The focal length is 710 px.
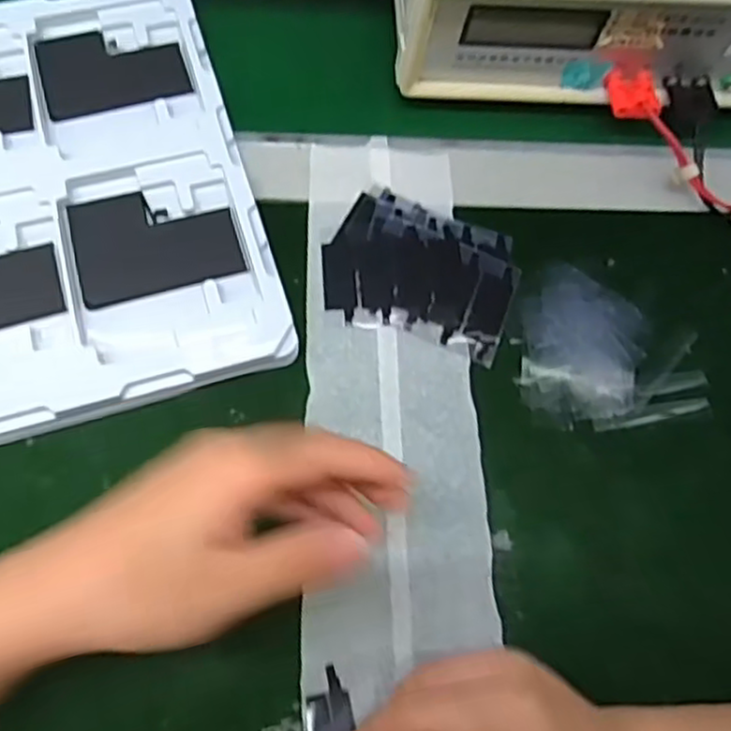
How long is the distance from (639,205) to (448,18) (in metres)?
0.162

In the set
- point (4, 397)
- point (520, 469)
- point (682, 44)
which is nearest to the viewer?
point (4, 397)

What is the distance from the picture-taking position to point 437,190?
43.6cm

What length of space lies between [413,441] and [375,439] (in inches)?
0.79

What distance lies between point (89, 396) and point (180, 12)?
26.2 centimetres

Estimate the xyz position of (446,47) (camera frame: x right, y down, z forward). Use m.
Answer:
(0.049, -0.191, 0.410)

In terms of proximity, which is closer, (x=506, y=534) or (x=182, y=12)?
(x=506, y=534)

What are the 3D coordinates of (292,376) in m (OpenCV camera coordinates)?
(-0.040, 0.005, 0.383)

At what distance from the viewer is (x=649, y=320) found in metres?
0.421

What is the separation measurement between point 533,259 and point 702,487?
146 mm

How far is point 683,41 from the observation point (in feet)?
1.377

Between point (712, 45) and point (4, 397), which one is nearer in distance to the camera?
point (4, 397)

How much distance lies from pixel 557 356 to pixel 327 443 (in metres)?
0.182

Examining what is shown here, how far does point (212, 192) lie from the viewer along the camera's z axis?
0.399m

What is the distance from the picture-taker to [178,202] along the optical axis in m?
0.396

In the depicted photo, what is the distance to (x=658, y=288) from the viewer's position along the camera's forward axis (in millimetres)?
428

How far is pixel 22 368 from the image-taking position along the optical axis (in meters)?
0.351

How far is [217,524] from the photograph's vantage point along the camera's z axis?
0.248 meters

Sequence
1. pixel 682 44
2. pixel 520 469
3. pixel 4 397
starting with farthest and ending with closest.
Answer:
pixel 682 44
pixel 520 469
pixel 4 397

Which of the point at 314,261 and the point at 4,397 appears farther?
the point at 314,261

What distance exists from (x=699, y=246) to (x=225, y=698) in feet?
1.166

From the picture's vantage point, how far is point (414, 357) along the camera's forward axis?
39.8 centimetres

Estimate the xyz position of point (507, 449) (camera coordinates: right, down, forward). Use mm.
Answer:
(72, 42, 388)
